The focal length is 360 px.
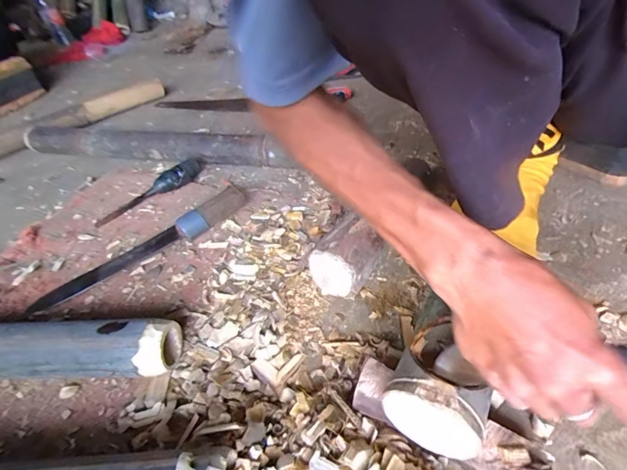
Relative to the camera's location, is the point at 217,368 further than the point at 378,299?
No

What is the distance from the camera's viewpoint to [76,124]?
863 millimetres

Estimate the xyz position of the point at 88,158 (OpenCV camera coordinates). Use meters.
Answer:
(-0.476, -0.162, 0.764)

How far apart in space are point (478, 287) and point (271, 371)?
10.01 inches

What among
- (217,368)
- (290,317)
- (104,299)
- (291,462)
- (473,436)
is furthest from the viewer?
(104,299)

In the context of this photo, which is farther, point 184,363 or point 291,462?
point 184,363

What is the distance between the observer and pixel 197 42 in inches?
50.14

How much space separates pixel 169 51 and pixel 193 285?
111.2 centimetres

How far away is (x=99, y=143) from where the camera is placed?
0.74 meters

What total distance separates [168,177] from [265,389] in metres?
0.42

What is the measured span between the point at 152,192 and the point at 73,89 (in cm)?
77.0

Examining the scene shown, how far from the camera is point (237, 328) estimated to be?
0.42m

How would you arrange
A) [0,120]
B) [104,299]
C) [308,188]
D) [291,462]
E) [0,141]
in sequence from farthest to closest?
1. [0,120]
2. [0,141]
3. [308,188]
4. [104,299]
5. [291,462]

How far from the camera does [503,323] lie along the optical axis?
209 millimetres

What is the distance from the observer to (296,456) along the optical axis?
1.001 ft

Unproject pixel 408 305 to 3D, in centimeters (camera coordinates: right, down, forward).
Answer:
(11.7, 8.6, 44.4)

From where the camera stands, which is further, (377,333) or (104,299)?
(104,299)

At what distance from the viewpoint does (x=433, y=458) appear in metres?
0.31

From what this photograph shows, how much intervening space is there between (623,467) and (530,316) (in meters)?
0.23

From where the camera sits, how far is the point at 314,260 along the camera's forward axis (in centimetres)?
43.0

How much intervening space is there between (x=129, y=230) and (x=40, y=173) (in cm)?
38.1

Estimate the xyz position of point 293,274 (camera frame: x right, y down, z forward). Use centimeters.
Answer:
(-2.7, 5.2, 47.2)

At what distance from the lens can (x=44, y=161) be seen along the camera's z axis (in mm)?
801
